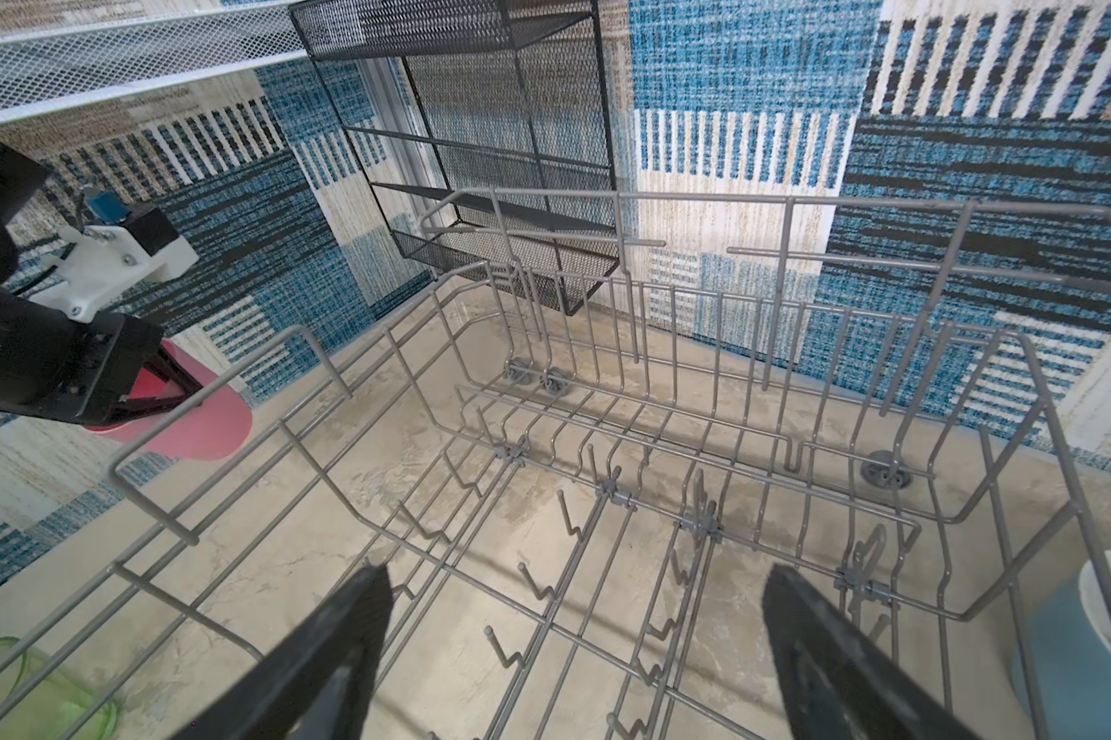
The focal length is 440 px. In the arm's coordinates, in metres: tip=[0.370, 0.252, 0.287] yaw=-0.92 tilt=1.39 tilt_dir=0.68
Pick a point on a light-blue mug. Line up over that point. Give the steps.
Light-blue mug: at (1079, 666)
Going straight down, the gripper lands: below the picture
Error right in the picture ≈ 0.230 m
Error up in the picture ≈ 0.036 m
Picture right, in the arm's axes = (cos(yaw), sin(yaw)) = (cos(-0.92), sin(-0.92)) = (0.606, -0.796)
Picture up, in the arm's axes = (-sin(yaw), cos(yaw)) = (0.796, 0.606)
Move = error right × picture right + error up × picture up = 0.230 × (0.606, -0.796) + 0.036 × (0.796, 0.606) = (0.168, -0.161) m
New position = tip + move = (0.370, 0.252) + (0.168, -0.161) = (0.538, 0.091) m
Length of the move = √(0.168² + (-0.161)²) = 0.233 m
Lined up before moving (within 0.02 m)? 0.233 ≥ 0.02, so no
